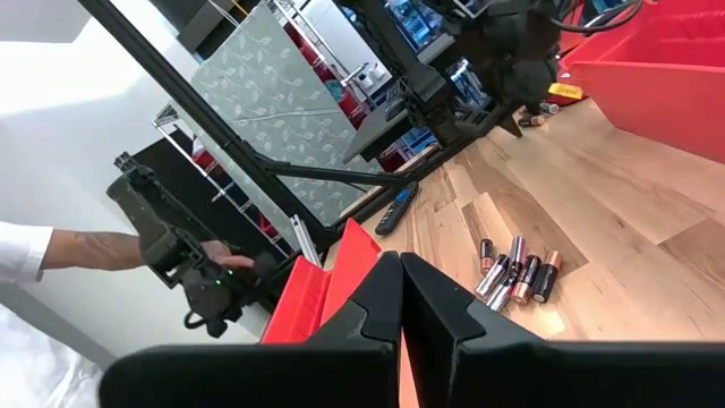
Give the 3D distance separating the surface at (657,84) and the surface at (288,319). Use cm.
About 41.8 cm.
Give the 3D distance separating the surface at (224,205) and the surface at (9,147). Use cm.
About 109.6 cm.
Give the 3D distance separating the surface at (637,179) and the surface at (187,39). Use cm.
About 291.5 cm.
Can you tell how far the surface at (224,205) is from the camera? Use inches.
About 85.8 in.
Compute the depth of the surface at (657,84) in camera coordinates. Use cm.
About 28.7 cm.
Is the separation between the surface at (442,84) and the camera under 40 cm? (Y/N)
N.
